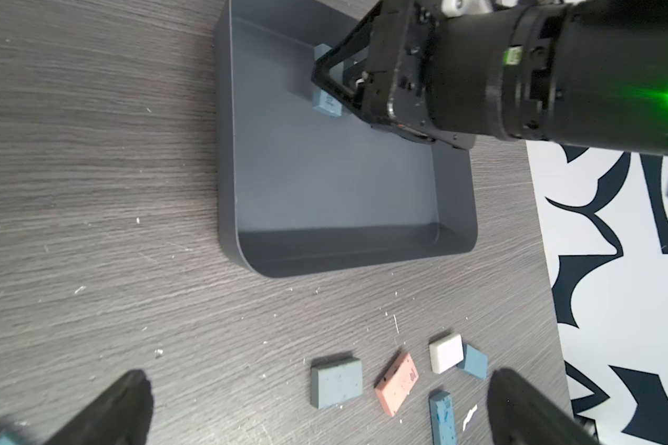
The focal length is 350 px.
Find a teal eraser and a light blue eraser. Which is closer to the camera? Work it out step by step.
Teal eraser: at (337, 380), depth ≈ 26.5 cm
Light blue eraser: at (473, 365), depth ≈ 38.5 cm
Depths: 26.5 < 38.5
Closer: teal eraser
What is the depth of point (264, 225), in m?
0.25
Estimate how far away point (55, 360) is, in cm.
17.2
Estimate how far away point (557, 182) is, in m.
0.61
